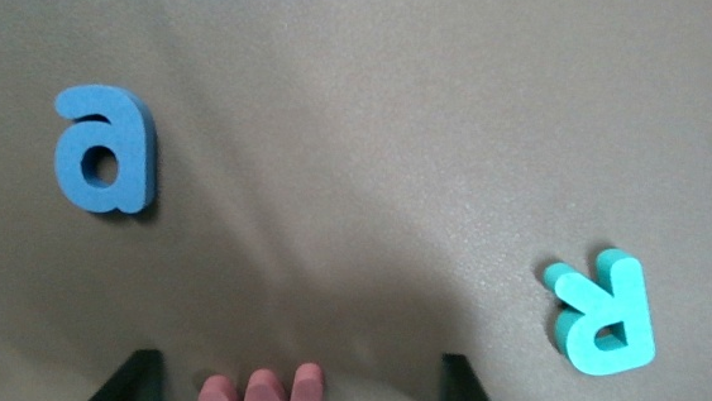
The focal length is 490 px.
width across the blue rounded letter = 2.5 cm
